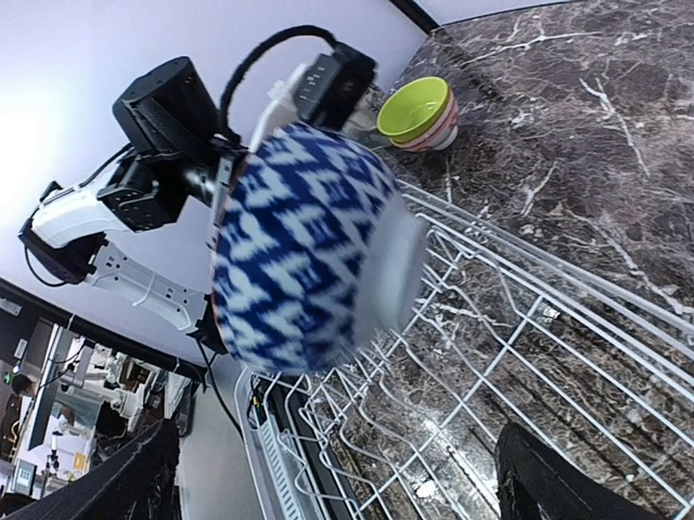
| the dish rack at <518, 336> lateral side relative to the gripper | right |
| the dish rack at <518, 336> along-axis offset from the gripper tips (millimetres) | 175 |
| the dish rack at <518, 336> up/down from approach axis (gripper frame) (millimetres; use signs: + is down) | 98 |
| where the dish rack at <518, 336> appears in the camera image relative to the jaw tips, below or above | above |
